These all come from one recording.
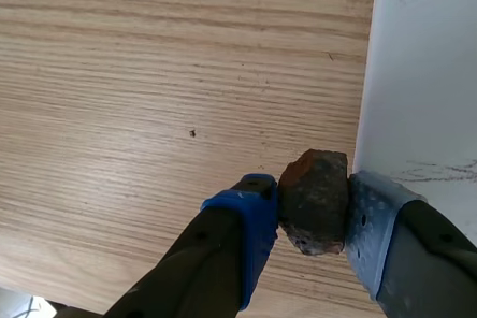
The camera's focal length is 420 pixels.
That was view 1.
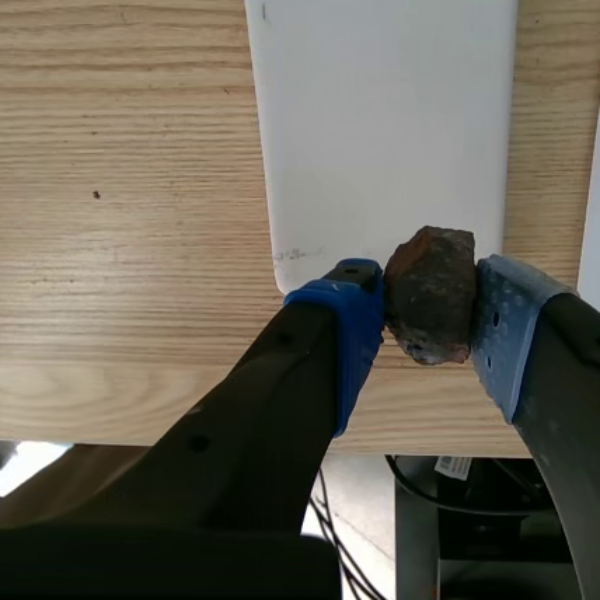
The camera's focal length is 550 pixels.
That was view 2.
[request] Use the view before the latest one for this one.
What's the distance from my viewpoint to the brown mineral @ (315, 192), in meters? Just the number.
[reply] 0.124
